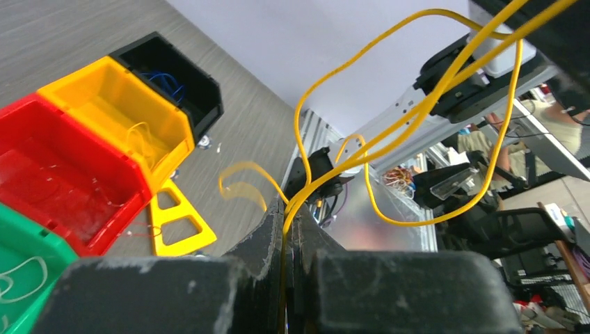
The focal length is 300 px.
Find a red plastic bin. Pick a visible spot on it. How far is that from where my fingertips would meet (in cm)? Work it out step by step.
Where the fingertips would meet: at (288, 204), depth ≈ 14.9 cm
Red plastic bin: at (72, 184), depth ≈ 39.7 cm
Forward = object depth - fingertip depth = 39.7 - 14.9 = 24.8 cm
Right of the fingertips ≈ -29.4 cm
Down from the fingertips ≈ 0.3 cm
Total distance = sqrt(forward^2 + right^2 + down^2) = sqrt(24.8^2 + (-29.4)^2 + 0.3^2) = 38.5 cm
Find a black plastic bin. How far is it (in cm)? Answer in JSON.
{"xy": [150, 56], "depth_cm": 54.3}
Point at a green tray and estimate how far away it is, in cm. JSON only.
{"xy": [27, 241], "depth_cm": 30.2}
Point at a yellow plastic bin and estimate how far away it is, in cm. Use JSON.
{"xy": [101, 94], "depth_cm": 47.7}
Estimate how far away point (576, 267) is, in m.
2.091
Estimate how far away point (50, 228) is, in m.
0.301
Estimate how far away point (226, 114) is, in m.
0.656
